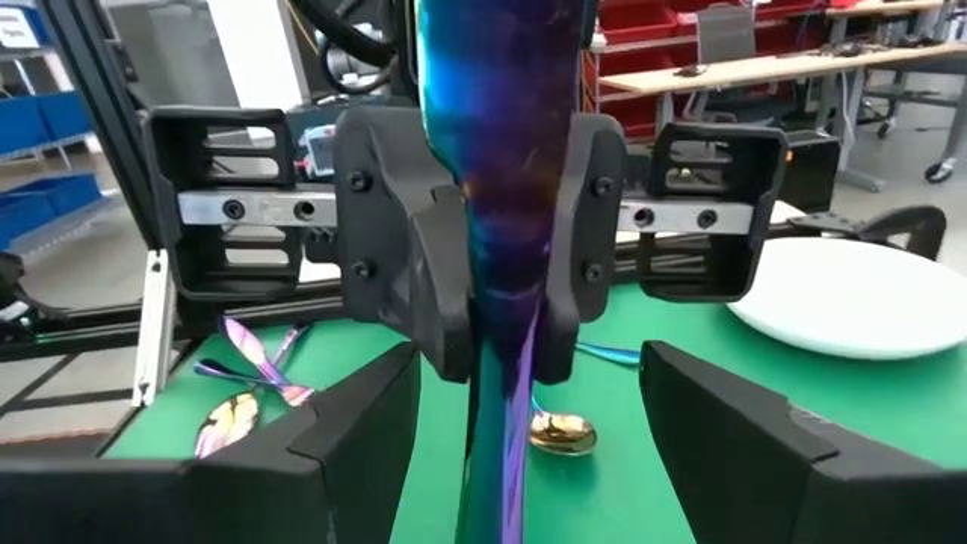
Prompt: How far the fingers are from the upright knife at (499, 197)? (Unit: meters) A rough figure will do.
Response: 0.06

